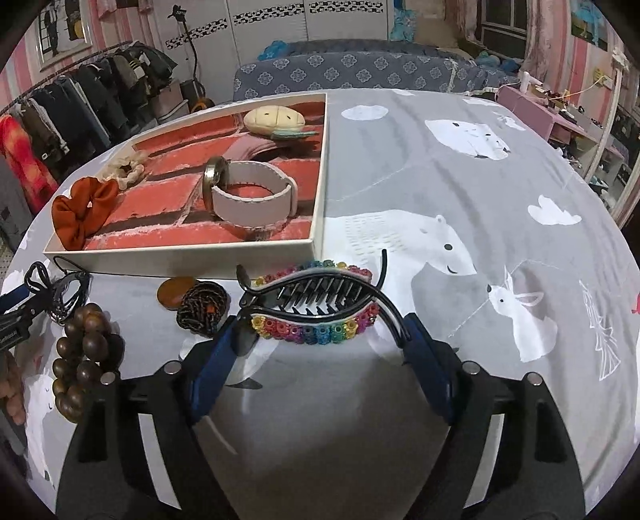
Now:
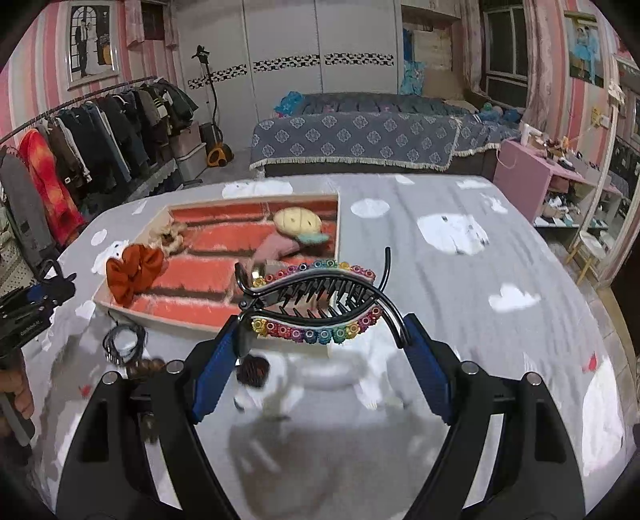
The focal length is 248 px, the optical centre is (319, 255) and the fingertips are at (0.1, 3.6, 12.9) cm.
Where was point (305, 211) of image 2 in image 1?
[283, 107]
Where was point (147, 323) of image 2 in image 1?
[92, 263]
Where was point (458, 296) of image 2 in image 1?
[492, 199]
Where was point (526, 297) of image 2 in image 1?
[566, 215]
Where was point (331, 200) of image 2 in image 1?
[316, 101]
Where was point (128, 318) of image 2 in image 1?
[73, 263]
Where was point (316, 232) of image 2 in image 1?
[297, 128]
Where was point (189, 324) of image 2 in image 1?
[132, 250]
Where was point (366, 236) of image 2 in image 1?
[362, 134]
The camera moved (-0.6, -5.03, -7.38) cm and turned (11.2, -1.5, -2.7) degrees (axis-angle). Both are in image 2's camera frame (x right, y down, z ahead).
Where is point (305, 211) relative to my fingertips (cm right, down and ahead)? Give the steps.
In image 1: (283, 107)
Lens distortion: too large to triangulate
Estimated depth ≈ 31.6 cm
Right of the camera = (x - centre x) × depth / focal length = (305 - 319) × 31.6 / 248 = -1.8 cm
Down from the camera = (y - centre y) × depth / focal length = (211 - 255) × 31.6 / 248 = -5.6 cm
Offset = (right, down, depth) - fingertips = (-1.8, -5.6, 31.6) - (0.1, 3.6, 12.9) = (-1.9, -9.2, 18.7) cm
Is that point where the fingertips would close? no
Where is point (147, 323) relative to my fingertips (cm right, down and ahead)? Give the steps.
In image 1: (92, 263)
Lens distortion: too large to triangulate
Estimated depth ≈ 22.4 cm
Right of the camera ≈ -19.6 cm
Down from the camera ≈ 7.8 cm
Offset = (right, down, depth) - fingertips = (-19.6, 7.8, 22.4) - (0.1, 3.6, 12.9) = (-19.7, 4.2, 9.5) cm
Is that point where the fingertips would close? no
